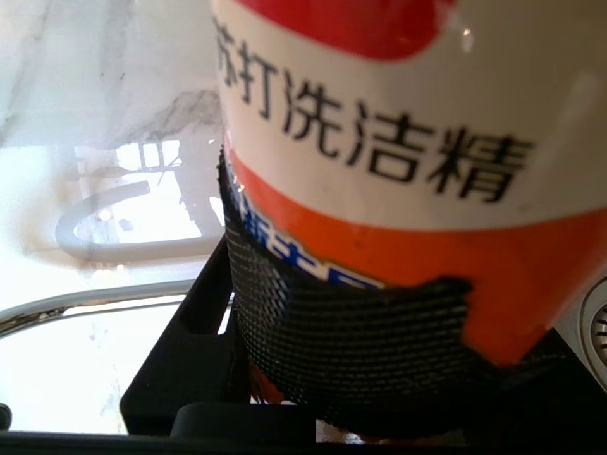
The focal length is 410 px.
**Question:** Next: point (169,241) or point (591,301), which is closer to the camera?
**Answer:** That would be point (591,301).

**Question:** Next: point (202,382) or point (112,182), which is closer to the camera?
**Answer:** That would be point (202,382).

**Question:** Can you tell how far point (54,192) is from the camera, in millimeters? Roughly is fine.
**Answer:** It's about 419 millimetres away.

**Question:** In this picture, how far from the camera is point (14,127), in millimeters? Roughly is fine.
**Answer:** I'd say 392 millimetres.

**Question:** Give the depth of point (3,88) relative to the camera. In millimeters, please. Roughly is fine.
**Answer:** About 378 millimetres.

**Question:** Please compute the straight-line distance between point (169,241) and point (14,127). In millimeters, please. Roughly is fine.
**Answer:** 177 millimetres

